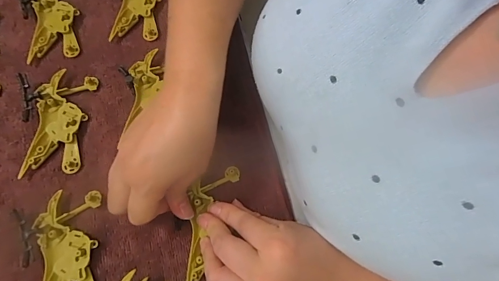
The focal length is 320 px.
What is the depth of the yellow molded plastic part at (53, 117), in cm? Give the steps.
Opposite edges: (95, 77), (19, 179)
True size ≈ 12.2 cm
Apparent size = √((95 − 19)² + (179 − 77)²) = 127 px
Depth = focal length × true size ÷ apparent size = 320 × 12.2 ÷ 127 = 30.7 cm
